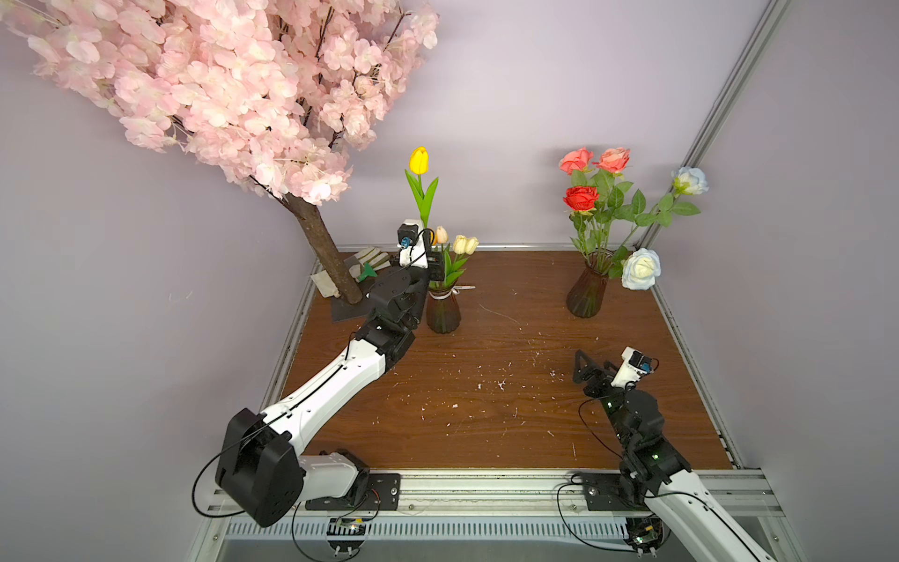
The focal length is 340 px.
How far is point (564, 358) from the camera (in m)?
0.96
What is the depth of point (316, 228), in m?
0.83
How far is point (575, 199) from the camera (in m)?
0.79
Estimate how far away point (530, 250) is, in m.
1.23
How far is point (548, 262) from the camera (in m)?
1.20
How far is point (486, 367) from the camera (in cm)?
94.0
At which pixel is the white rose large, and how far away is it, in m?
(638, 272), 0.706 m
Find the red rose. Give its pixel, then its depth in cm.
(581, 200), 79.2 cm
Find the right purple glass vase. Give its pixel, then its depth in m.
(586, 295), 0.975 m
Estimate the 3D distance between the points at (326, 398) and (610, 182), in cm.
76.3
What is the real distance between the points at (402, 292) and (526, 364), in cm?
54.2
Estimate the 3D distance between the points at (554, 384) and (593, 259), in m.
0.36
